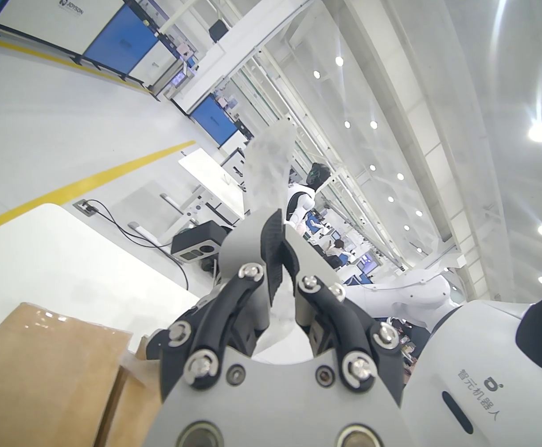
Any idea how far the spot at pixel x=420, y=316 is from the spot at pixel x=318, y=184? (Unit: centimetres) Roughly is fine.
163 centimetres.

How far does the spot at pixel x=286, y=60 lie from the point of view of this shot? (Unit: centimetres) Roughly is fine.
551 centimetres.

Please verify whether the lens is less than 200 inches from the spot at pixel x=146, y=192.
Yep.

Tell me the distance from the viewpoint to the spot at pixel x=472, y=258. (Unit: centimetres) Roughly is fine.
524 centimetres.

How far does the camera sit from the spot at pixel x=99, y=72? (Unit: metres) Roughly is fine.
3.15 metres.

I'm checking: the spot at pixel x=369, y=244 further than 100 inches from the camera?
Yep.

